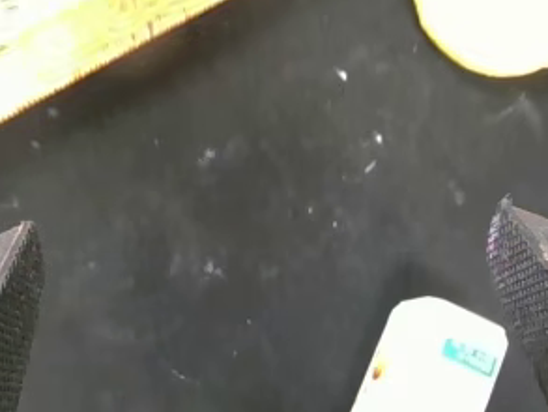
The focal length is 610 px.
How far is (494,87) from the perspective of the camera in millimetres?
331

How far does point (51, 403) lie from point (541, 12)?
0.29m

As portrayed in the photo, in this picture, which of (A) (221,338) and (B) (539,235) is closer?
(B) (539,235)

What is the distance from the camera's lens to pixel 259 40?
0.32m

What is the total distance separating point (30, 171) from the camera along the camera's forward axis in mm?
282

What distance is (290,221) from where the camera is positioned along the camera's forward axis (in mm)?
296

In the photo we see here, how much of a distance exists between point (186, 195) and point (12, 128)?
3.56 inches

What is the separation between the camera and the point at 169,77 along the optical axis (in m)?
0.30

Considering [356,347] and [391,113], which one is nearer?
[356,347]

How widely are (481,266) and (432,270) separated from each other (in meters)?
0.03

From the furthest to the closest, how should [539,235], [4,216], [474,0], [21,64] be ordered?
[474,0]
[4,216]
[21,64]
[539,235]

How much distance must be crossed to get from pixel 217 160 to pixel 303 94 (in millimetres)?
56

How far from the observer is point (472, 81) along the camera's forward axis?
33.0 cm

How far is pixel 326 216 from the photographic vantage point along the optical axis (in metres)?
0.30

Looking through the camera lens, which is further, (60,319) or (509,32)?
(509,32)

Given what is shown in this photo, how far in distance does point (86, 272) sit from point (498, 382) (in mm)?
203

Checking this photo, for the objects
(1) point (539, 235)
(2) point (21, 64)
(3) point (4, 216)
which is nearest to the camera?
(1) point (539, 235)

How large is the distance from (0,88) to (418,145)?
0.660 ft

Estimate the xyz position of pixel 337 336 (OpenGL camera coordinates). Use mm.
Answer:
(30, -62, -287)

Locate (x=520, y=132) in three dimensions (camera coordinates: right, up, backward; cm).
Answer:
(12.6, 3.7, -32.8)

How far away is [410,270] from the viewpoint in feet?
0.98

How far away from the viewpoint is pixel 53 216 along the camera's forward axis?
0.914 feet

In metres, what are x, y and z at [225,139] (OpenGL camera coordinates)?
(-0.025, 0.032, -0.301)
